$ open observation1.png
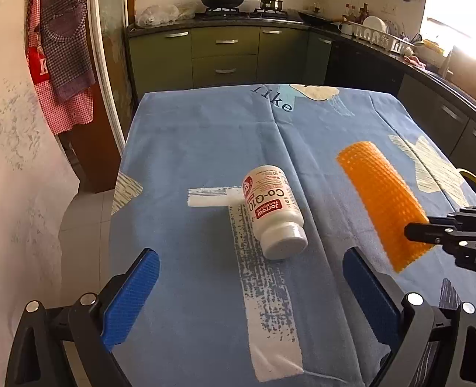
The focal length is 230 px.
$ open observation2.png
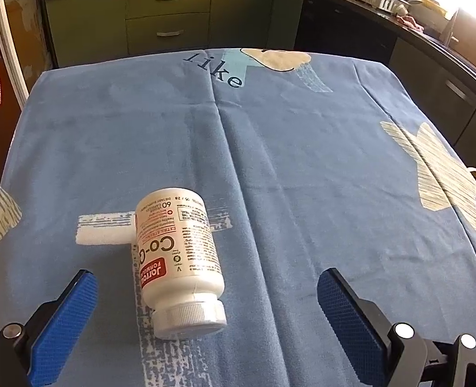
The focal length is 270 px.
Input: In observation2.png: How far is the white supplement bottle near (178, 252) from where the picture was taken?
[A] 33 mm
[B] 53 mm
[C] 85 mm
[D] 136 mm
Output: D
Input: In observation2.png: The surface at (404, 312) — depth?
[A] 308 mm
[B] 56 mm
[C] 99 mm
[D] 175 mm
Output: D
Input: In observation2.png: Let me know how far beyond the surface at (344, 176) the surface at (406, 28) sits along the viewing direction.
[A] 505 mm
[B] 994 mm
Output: A
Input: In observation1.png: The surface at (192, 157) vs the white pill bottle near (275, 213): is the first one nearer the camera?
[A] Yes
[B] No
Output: B
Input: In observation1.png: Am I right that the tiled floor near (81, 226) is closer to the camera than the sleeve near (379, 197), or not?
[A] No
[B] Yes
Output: A
